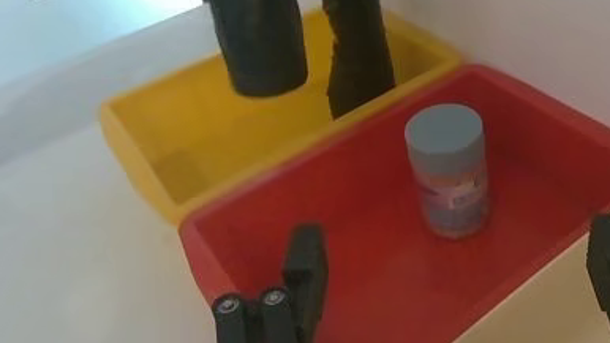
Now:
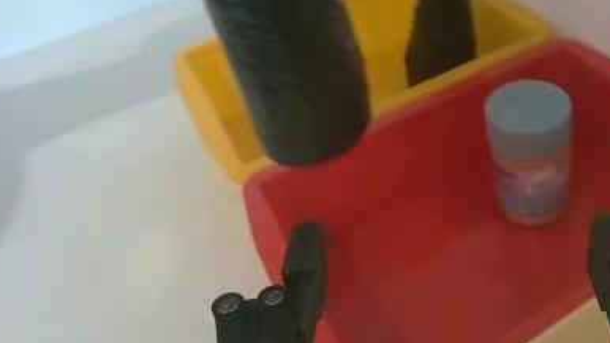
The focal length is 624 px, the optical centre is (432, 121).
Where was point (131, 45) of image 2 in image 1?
[48, 98]
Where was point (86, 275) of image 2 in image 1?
[18, 332]
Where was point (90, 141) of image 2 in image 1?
[12, 198]
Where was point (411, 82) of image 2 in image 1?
[335, 115]
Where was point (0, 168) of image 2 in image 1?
out of view
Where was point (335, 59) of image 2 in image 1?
moved
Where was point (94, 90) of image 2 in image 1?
[11, 147]
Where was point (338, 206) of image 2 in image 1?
[274, 236]
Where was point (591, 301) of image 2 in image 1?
[511, 294]
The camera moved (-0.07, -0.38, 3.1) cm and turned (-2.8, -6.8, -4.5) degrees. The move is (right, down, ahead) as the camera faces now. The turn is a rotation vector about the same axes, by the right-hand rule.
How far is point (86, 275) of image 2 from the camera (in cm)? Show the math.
Match in image 1: (18, 332)
Lens distortion: small
Without the rotation = (18, 332) rotated by (2.8, 6.8, 4.5) degrees = (109, 258)
Disparity in x = 109 − 86 = 23 px
Pixels from centre = 109 − 432 = -323 px
Depth = (focal length × move right − pixels from centre × move ahead) / disparity = (624 × (-0.07) − (-323) × 3.1) / 23 = (-43.68 − (-1001.3)) / 23 = 957.62 / 23 = 41.6 cm
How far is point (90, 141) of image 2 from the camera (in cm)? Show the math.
Match in image 1: (12, 198)
Lens distortion: too large to triangulate
Estimated depth ≈ 52.9 cm
